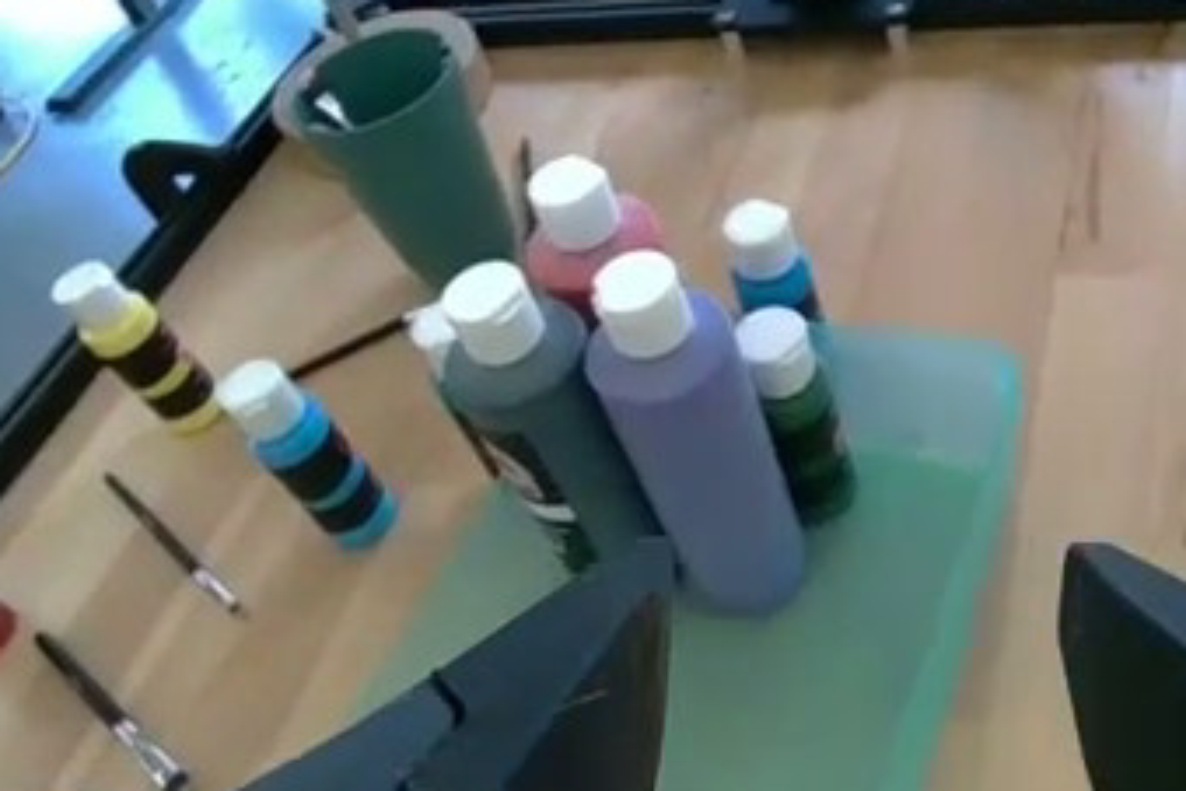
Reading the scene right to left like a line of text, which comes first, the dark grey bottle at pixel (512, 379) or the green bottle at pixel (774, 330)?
the green bottle

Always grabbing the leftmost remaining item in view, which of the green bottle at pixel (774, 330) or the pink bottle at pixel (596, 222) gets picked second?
the green bottle

